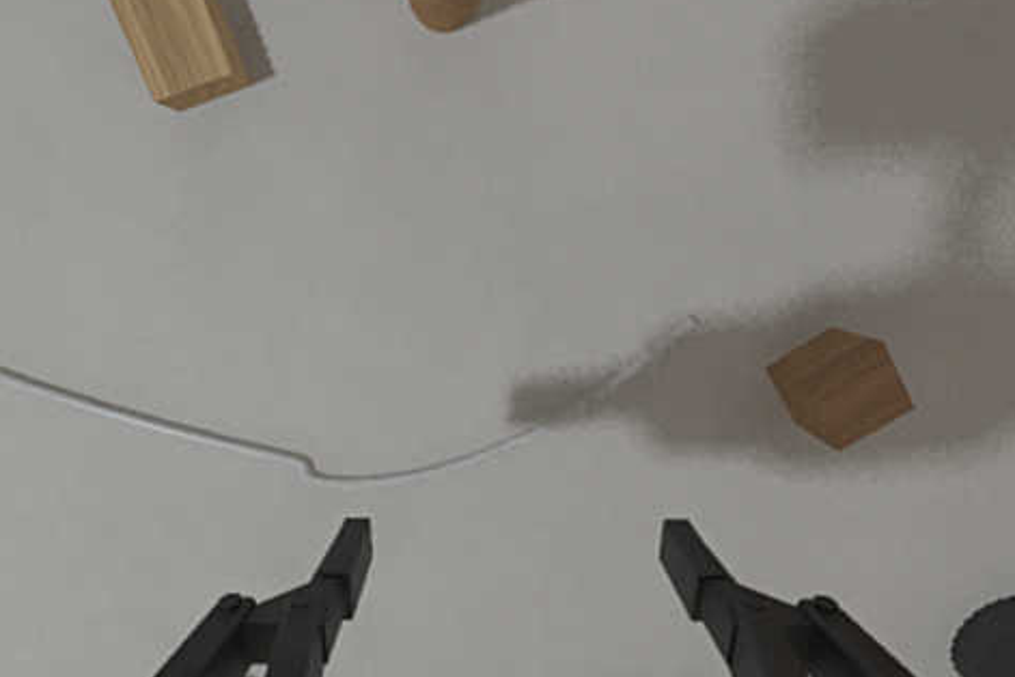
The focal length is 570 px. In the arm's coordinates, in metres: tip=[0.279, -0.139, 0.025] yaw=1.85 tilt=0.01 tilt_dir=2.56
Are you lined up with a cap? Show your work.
Cap: at (998, 652)
Going straight down, the gripper lands at: (501, 428)
Error right in the picture ≈ 0.226 m
Error up in the picture ≈ -0.101 m
Picture right, in the arm's axes = (cos(yaw), sin(yaw)) = (cos(1.85), sin(1.85)) = (-0.276, 0.961)
Picture up, in the arm's axes = (-sin(yaw), cos(yaw)) = (-0.961, -0.276)
Move = error right * picture right + error up * picture up = 0.226 * (-0.276, 0.961) + (-0.101) * (-0.961, -0.276) = (0.035, 0.245) m
Goal = tip + move = (0.279, -0.139) + (0.035, 0.245) = (0.314, 0.106) m
Length of the move = sqrt(0.035^2 + 0.245^2) = 0.247 m
Lined up (within 0.02 m)? 0.247 >= 0.02, so no
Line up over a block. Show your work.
Block: at (841, 387)
Going straight down, the gripper lands at: (501, 428)
Error right in the picture ≈ 0.120 m
Error up in the picture ≈ 0.027 m
Picture right, in the arm's axes = (cos(yaw), sin(yaw)) = (cos(1.85), sin(1.85)) = (-0.276, 0.961)
Picture up, in the arm's axes = (-sin(yaw), cos(yaw)) = (-0.961, -0.276)
Move = error right * picture right + error up * picture up = 0.120 * (-0.276, 0.961) + 0.027 * (-0.961, -0.276) = (-0.059, 0.108) m
Goal = tip + move = (0.279, -0.139) + (-0.059, 0.108) = (0.220, -0.031) m
Length of the move = sqrt((-0.059)^2 + 0.108^2) = 0.123 m
Already lined up (within 0.02 m)? 0.123 >= 0.02, so no
